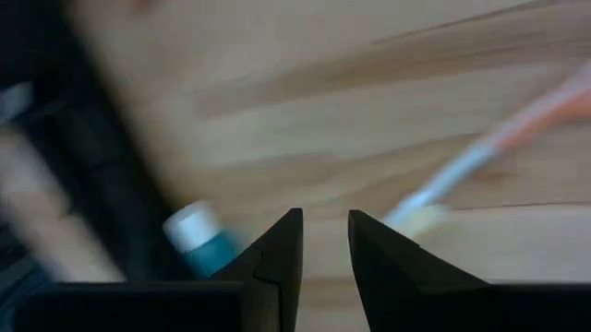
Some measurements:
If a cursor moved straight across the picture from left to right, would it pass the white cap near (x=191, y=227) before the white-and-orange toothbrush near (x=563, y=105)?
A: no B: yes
B: yes
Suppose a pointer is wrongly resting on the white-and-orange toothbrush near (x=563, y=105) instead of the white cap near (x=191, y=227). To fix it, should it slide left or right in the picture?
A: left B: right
A: left
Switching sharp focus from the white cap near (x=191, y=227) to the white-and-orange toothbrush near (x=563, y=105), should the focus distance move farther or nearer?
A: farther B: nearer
B: nearer
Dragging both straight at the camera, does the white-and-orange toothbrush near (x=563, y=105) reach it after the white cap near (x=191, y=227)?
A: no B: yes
A: no
